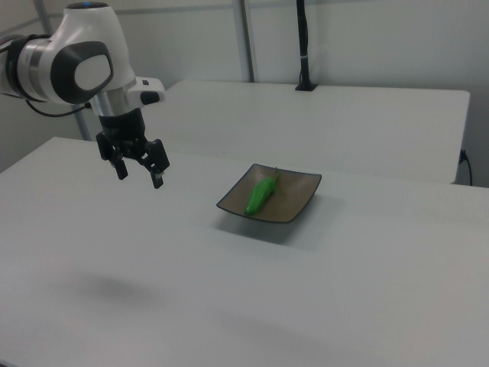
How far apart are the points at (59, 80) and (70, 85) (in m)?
0.017
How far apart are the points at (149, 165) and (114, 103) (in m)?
0.139
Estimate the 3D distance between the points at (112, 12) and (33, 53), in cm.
14.3
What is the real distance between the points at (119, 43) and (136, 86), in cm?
7.7
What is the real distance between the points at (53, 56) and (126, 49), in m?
0.142
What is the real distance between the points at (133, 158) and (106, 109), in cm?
12.3
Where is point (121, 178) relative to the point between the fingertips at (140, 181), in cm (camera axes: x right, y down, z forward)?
-4.3, -0.6, 1.1
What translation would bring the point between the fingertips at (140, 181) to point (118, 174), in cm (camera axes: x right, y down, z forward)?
-4.6, -1.4, 0.5
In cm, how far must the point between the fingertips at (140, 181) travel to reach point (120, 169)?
4.9
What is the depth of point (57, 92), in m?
0.684
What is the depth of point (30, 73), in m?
0.688
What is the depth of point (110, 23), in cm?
73.6
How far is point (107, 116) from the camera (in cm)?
83.3
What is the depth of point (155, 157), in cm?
85.1
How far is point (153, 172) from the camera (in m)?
0.880
